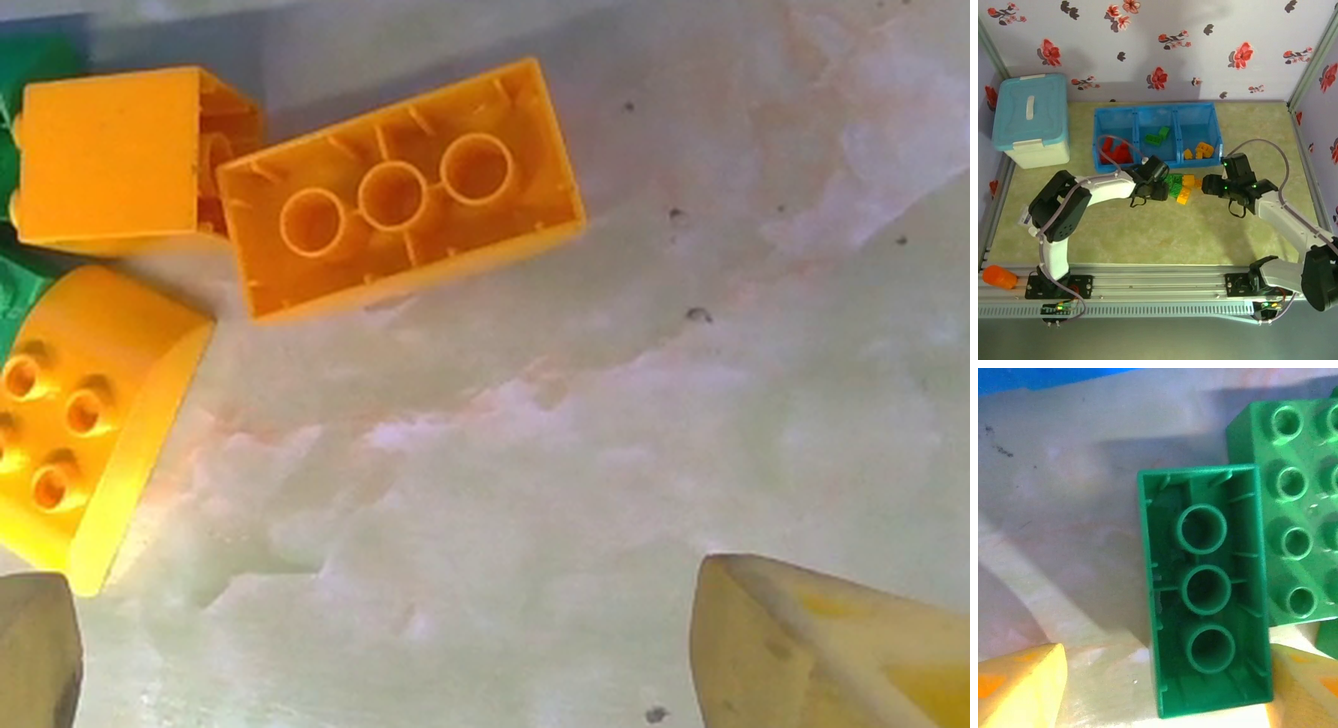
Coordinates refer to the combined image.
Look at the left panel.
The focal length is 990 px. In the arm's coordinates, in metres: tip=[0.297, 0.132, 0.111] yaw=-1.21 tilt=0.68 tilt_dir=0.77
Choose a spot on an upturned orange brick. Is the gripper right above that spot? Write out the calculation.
Upturned orange brick: at (403, 220)
Spot straight below the gripper: (545, 507)
Error right in the image ≈ -0.021 m
Error up in the image ≈ 0.053 m
Image right, in the arm's axes = (cos(yaw), sin(yaw)) = (cos(-1.21), sin(-1.21)) = (0.353, -0.936)
Image up, in the arm's axes = (-sin(yaw), cos(yaw)) = (0.936, 0.353)
Move = error right × image right + error up × image up = -0.021 × (0.353, -0.936) + 0.053 × (0.936, 0.353) = (0.042, 0.038) m
Target = tip + move = (0.297, 0.132) + (0.042, 0.038) = (0.339, 0.170) m
Distance to move = √(0.042² + 0.038²) = 0.057 m
Lined up (within 0.02 m)? 0.057 ≥ 0.02, so no
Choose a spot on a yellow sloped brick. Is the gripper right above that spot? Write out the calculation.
Yellow sloped brick: at (69, 422)
Spot straight below the gripper: (545, 507)
Error right in the image ≈ -0.087 m
Error up in the image ≈ 0.017 m
Image right, in the arm's axes = (cos(yaw), sin(yaw)) = (cos(-1.21), sin(-1.21)) = (0.353, -0.936)
Image up, in the arm's axes = (-sin(yaw), cos(yaw)) = (0.936, 0.353)
Move = error right × image right + error up × image up = -0.087 × (0.353, -0.936) + 0.017 × (0.936, 0.353) = (-0.015, 0.087) m
Target = tip + move = (0.297, 0.132) + (-0.015, 0.087) = (0.282, 0.219) m
Distance to move = √((-0.015)² + 0.087²) = 0.088 m
Lined up (within 0.02 m)? 0.088 ≥ 0.02, so no
